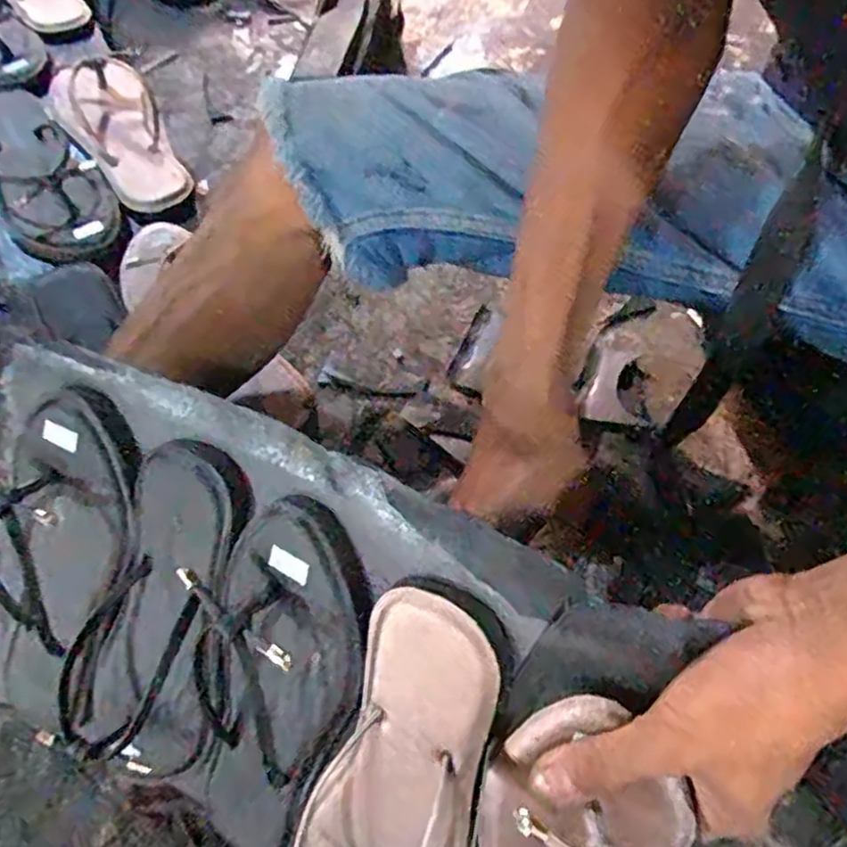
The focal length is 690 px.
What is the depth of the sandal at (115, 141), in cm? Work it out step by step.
Endpoints: (72, 65), (182, 203)
Actual span ≈ 17.5 cm
Apparent span = √((182 - 72)² + (203 - 65)²) = 176 px
Depth = focal length × actual span / apparent span = 690 × 17.5 / 176 = 68.6 cm
